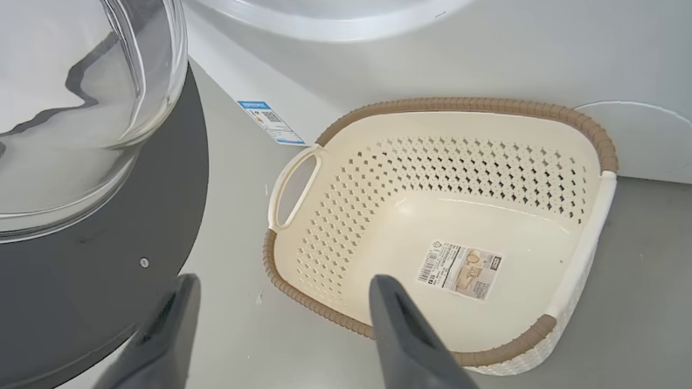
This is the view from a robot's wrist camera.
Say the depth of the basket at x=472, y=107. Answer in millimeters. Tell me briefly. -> Close to 425 millimeters.
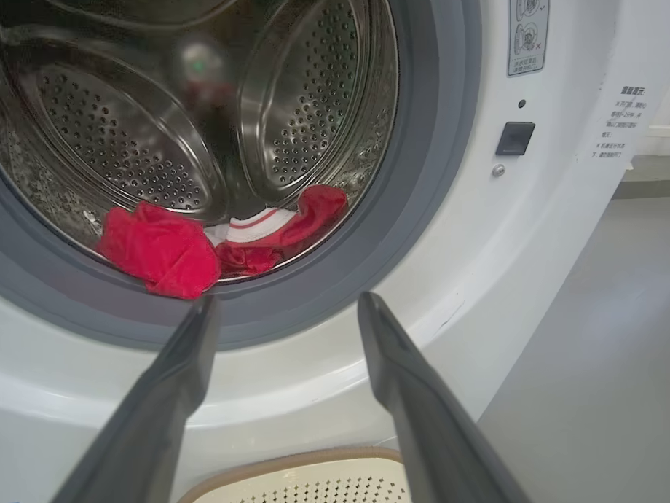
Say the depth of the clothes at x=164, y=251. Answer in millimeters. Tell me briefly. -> Close to 270 millimeters.
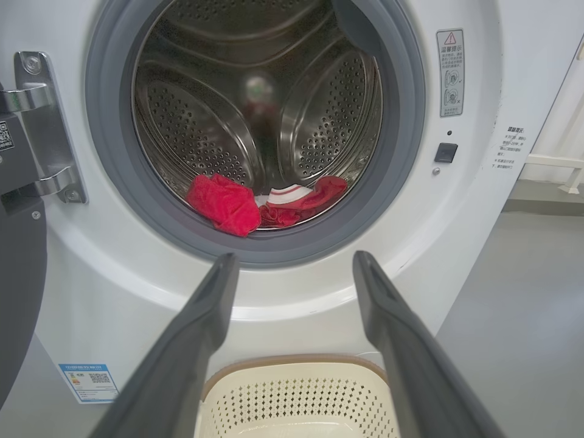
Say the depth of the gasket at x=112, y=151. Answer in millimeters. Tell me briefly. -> Close to 279 millimeters.
